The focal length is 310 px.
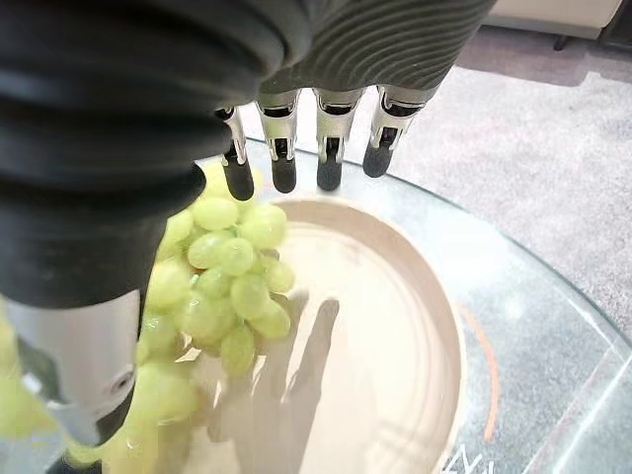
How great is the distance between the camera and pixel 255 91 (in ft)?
0.233

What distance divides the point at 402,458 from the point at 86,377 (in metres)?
0.142

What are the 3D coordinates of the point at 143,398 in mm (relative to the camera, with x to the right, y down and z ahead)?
(-58, 54, 117)

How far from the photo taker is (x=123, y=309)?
6.3 centimetres

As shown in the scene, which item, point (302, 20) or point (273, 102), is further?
point (273, 102)

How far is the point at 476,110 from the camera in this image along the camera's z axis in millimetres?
809

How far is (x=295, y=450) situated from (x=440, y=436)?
0.227 feet

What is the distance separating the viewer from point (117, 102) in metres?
0.043

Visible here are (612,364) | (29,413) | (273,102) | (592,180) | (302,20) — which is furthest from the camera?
(592,180)

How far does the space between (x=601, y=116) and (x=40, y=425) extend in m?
1.143

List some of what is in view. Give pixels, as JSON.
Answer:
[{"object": "plate", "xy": [396, 325]}, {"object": "grapes", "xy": [223, 277]}]

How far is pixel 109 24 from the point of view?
4.0 cm

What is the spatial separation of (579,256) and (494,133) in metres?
0.345

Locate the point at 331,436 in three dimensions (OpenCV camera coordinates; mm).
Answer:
(14, 80, 137)

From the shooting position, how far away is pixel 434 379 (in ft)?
0.548

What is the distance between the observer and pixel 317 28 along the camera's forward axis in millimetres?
71

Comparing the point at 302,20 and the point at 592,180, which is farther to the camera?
the point at 592,180

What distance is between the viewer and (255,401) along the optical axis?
0.465ft
